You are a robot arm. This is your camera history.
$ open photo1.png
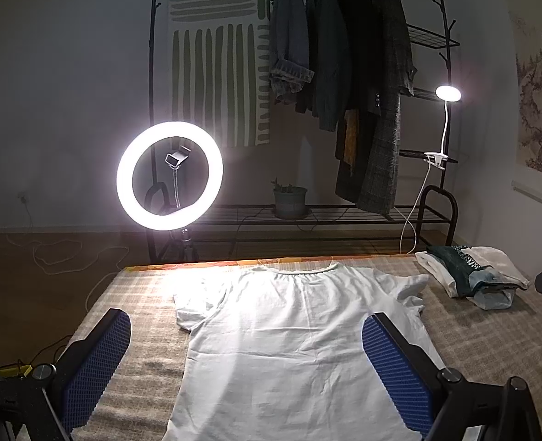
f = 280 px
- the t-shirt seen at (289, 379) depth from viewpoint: 34.6 cm
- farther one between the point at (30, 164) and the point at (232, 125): the point at (30, 164)
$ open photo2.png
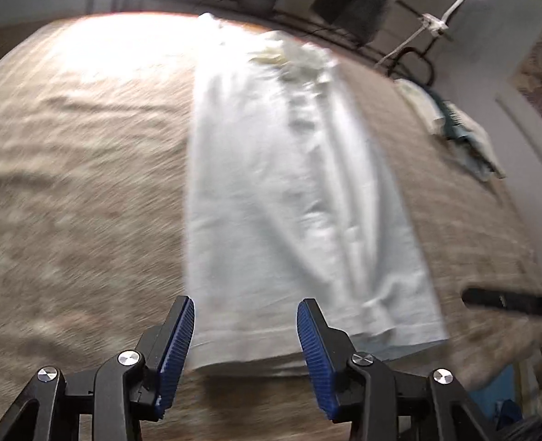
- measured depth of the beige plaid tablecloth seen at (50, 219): 15.1 cm
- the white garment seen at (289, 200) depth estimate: 22.5 cm
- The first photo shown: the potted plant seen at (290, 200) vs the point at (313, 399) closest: the point at (313, 399)
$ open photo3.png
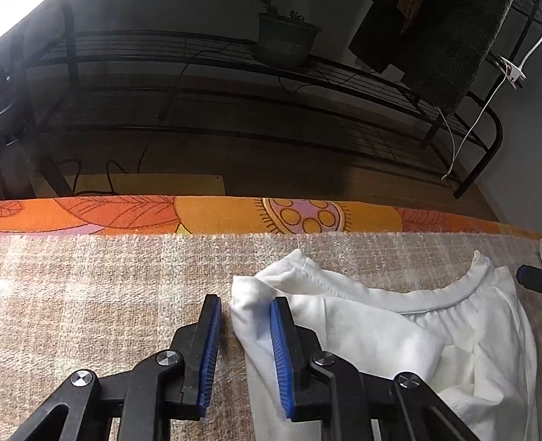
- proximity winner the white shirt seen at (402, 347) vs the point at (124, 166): the white shirt seen at (402, 347)
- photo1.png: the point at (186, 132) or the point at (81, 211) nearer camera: the point at (186, 132)
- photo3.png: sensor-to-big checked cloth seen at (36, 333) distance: 8.3 cm
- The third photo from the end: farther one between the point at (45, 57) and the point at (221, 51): the point at (45, 57)
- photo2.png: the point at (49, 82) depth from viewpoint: 22.4 cm
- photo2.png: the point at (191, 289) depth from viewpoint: 15.9 cm
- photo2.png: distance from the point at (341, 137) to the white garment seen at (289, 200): 13.3 cm
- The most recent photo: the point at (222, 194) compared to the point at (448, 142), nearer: the point at (222, 194)
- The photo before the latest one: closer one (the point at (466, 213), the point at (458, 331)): the point at (458, 331)
